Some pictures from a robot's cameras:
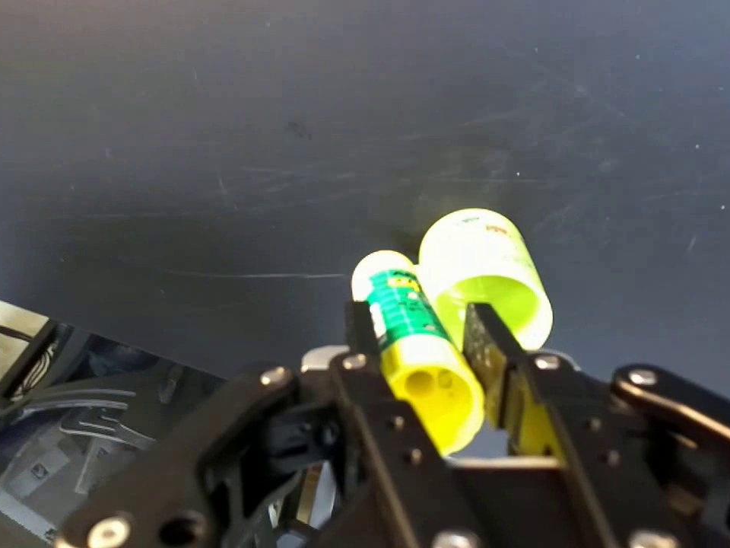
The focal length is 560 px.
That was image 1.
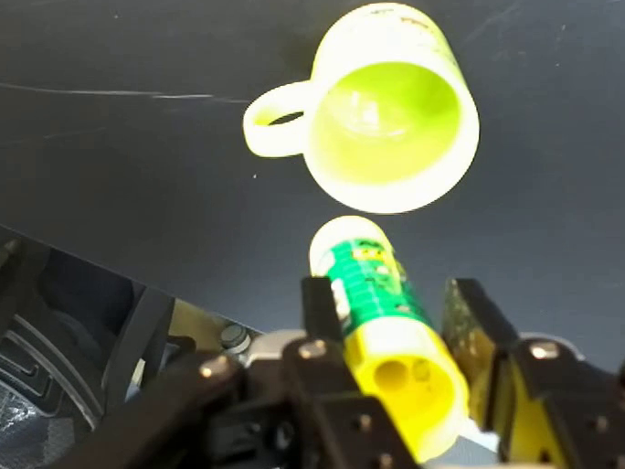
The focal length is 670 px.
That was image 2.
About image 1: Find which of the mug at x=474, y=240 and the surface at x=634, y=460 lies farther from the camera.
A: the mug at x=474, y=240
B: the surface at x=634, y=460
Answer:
A
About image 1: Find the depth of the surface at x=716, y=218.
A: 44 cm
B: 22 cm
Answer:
A
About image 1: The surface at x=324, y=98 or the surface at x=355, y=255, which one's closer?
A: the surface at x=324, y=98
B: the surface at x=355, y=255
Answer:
A
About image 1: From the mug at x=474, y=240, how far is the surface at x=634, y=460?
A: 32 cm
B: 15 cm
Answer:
A
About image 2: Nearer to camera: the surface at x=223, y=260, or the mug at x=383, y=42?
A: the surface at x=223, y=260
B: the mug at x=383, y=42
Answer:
B
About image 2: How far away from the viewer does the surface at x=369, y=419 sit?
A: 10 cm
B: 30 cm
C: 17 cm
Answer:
A
